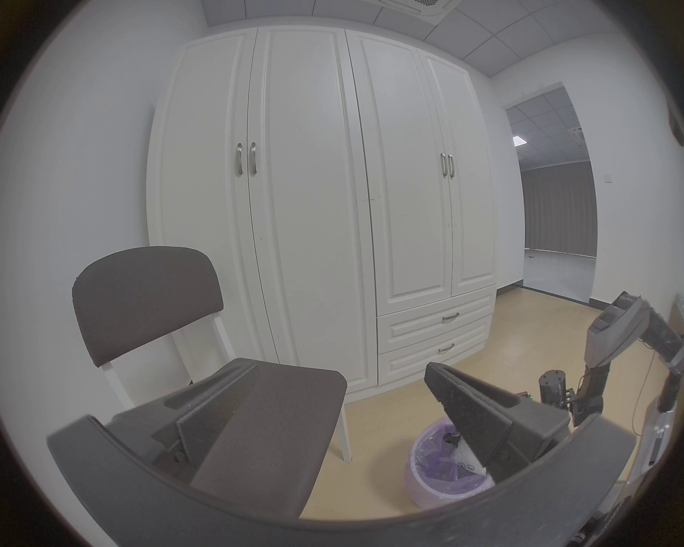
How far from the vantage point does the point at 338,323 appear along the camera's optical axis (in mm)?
676

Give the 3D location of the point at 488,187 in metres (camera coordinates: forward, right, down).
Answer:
(0.759, 0.783, -0.459)

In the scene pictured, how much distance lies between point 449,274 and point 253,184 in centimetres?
85.9

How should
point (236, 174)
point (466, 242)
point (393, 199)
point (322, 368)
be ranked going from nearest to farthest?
point (236, 174) < point (393, 199) < point (322, 368) < point (466, 242)

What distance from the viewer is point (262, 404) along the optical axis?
32.6cm

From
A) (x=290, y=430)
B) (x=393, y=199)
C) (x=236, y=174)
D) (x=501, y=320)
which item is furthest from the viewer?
(x=501, y=320)

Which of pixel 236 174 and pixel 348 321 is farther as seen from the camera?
pixel 348 321

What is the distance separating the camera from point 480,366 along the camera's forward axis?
33.12 inches

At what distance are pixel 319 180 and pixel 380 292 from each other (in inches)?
17.99

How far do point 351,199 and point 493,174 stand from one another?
86.5cm

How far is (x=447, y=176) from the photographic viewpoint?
2.247 feet

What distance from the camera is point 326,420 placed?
292mm

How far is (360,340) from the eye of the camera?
2.337 feet

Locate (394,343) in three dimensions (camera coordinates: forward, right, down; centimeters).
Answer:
(75.8, 23.3, 30.0)

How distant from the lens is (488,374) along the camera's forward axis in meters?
0.762

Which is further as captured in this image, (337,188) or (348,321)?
(348,321)

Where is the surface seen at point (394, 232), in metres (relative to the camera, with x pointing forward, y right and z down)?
(0.667, 0.201, -0.158)

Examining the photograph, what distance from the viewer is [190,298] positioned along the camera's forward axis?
39.3 centimetres

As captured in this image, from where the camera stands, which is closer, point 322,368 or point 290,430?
point 290,430

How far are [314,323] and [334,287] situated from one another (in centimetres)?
15.3

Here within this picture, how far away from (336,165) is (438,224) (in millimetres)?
481

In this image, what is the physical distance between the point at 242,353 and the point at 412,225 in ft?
2.655

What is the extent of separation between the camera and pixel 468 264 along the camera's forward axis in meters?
0.795
